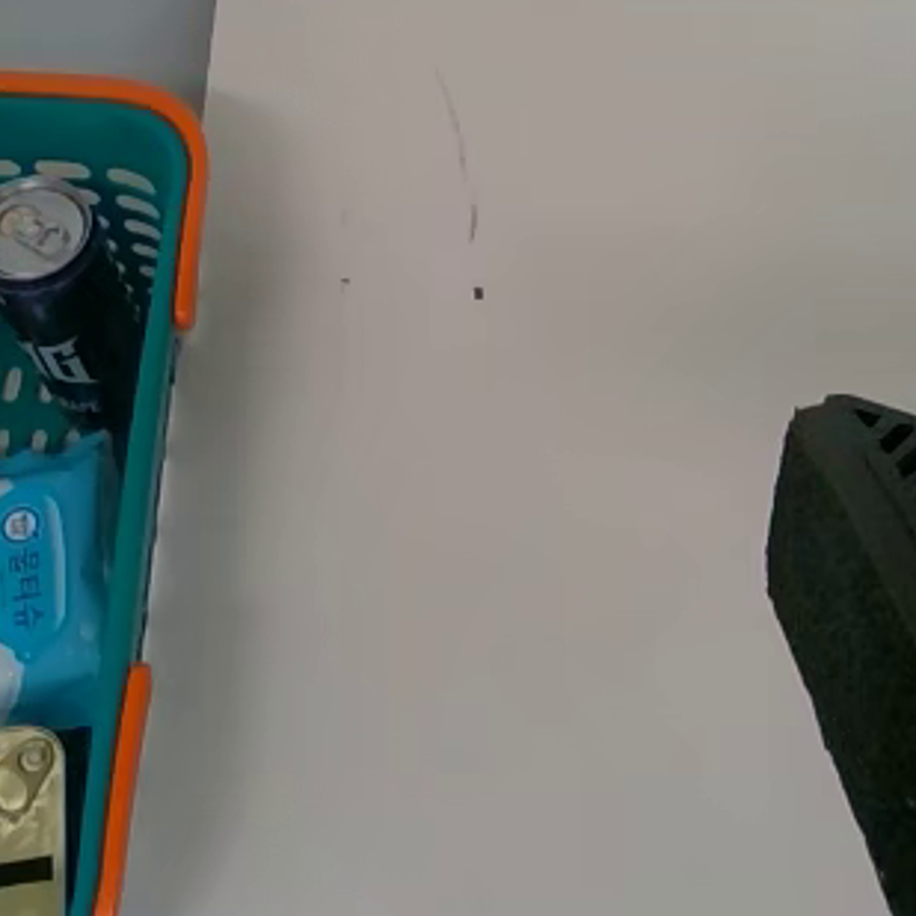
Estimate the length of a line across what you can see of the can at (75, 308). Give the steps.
Physical span ≈ 5.2 cm
Edge pixels: (20, 336), (126, 283)
Span in pixels = √((126 − 20)² + (336 − 283)²) = 119 px
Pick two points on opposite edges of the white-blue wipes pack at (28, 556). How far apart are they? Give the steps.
Physical span ≈ 13.0 cm
Edge pixels: (28, 455), (28, 721)
Span in pixels = 721 − 455 = 266 px
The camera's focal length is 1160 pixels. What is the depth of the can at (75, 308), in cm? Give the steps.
Distance = focal length × physical span / span in pixels = 1160 × 5.2 / 119 = 50.7 cm
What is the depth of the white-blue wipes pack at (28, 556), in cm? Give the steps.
Distance = focal length × physical span / span in pixels = 1160 × 13.0 / 266 = 56.7 cm
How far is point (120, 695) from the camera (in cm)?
36.4
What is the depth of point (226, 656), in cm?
43.1
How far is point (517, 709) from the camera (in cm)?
42.3
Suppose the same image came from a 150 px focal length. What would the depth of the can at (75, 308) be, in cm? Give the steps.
Distance = focal length × physical span / span in pixels = 150 × 5.2 / 119 = 6.6 cm
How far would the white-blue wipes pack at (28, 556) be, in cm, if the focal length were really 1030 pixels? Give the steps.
Distance = focal length × physical span / span in pixels = 1030 × 13.0 / 266 = 50.3 cm
